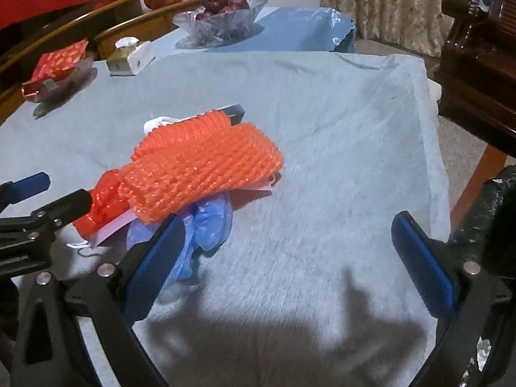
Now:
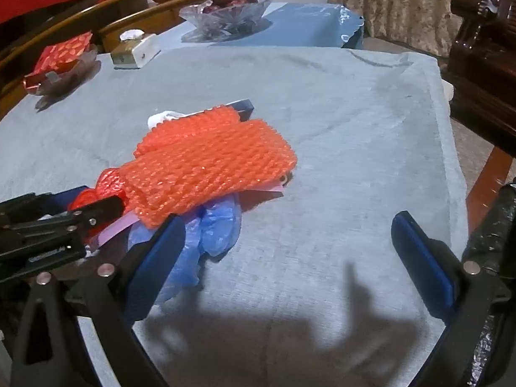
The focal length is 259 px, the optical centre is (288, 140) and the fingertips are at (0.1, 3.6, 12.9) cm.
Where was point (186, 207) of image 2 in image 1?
[180, 204]
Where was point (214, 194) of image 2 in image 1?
[206, 193]
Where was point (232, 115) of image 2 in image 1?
[223, 119]
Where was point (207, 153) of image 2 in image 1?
[199, 155]
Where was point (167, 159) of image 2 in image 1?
[163, 161]
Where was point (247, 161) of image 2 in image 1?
[237, 162]
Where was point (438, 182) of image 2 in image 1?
[420, 179]
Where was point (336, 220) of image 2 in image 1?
[321, 216]
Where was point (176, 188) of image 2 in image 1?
[171, 187]
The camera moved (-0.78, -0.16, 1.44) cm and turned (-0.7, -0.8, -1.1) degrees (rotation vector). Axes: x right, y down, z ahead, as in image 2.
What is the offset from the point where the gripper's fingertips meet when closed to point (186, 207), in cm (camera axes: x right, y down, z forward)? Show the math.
In image 1: (180, 204)
Lens distortion: too large to triangulate
Depth by eye ~ 14.5 cm
Right of the camera ~ -6.2 cm
Down from the camera ~ 4.0 cm
Offset = (right, down, depth) - fingertips = (-6.2, 4.0, 14.5) - (0.1, 3.6, 12.9) = (-6.3, 0.4, 1.6) cm
Would closing now pinch that exact spot? no
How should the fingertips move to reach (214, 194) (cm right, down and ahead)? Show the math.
In image 1: (206, 193)
Lens distortion: small
Without the rotation = (206, 193) rotated by (0.7, 0.8, 1.1) degrees = (209, 188)
Parallax in y = 188 - 194 = -6 px, too small to triangulate
Depth by eye ~ 16.0 cm
Right of the camera ~ -4.8 cm
Down from the camera ~ 3.5 cm
Offset = (right, down, depth) - fingertips = (-4.8, 3.5, 16.0) - (0.1, 3.6, 12.9) = (-4.9, -0.1, 3.1) cm
Would closing now pinch that exact spot? no
